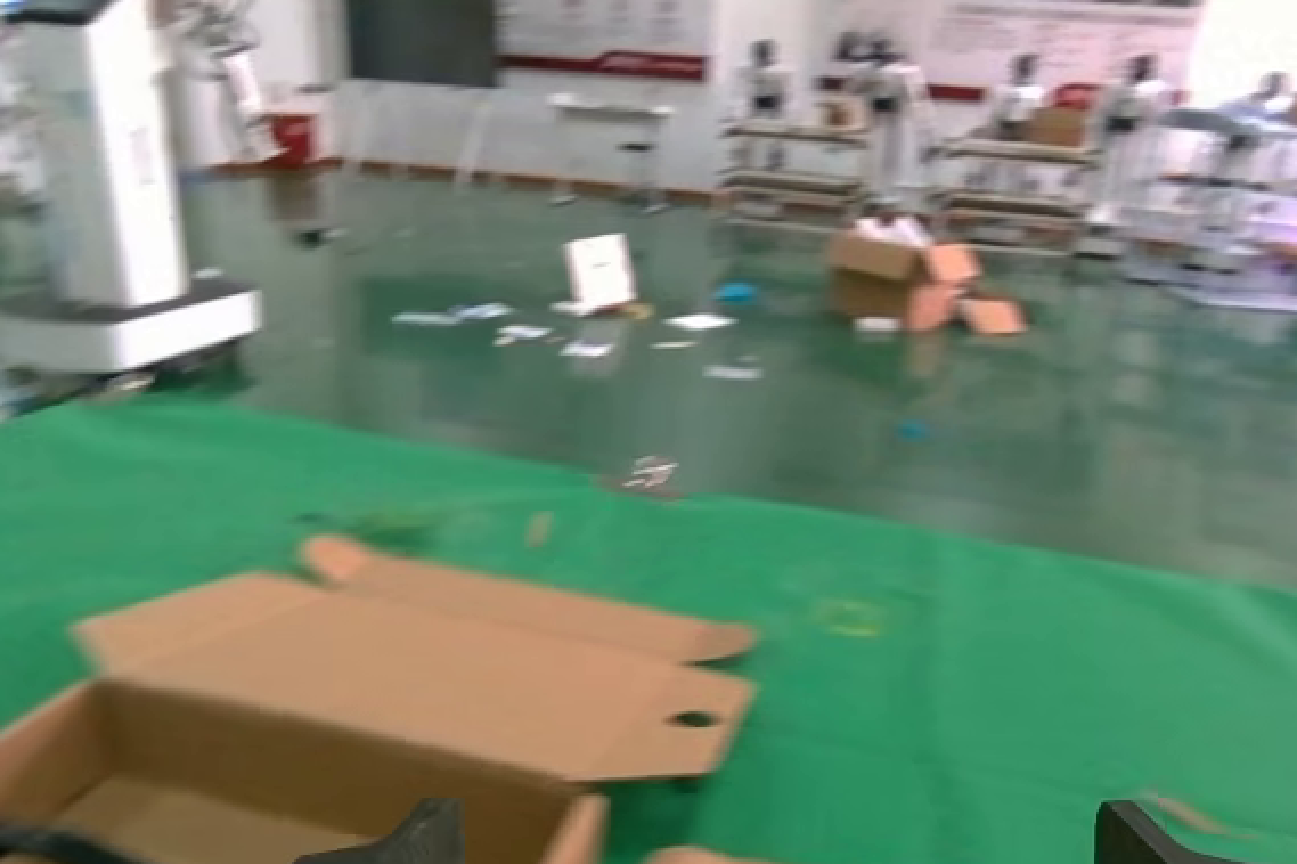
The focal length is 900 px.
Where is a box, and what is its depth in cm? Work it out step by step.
Pixel: (906, 283)
Edge pixels: (832, 276), (956, 289)
Size in pixels = √((956 - 832)² + (289 - 276)²) = 125 px
Physical size ≈ 60.6 cm
Distance = focal length · physical size / size in pixels = 900 · 60.6 / 125 = 436.3 cm
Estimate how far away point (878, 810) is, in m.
0.43
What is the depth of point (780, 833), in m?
0.42
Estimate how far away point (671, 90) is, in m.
5.90
